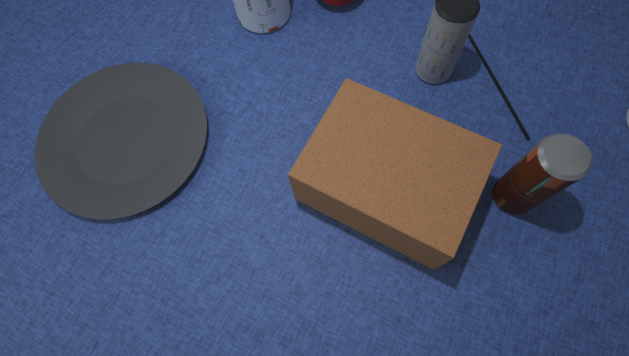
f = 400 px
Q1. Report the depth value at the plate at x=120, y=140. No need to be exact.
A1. about 58 centimetres

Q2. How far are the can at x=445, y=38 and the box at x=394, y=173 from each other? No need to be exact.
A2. about 19 centimetres

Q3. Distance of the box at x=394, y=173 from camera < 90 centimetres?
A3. yes

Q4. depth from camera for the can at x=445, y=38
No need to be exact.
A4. about 50 centimetres

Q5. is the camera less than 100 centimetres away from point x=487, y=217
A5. yes

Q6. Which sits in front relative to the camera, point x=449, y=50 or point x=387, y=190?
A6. point x=387, y=190

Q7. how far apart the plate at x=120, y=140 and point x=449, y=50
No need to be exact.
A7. about 47 centimetres

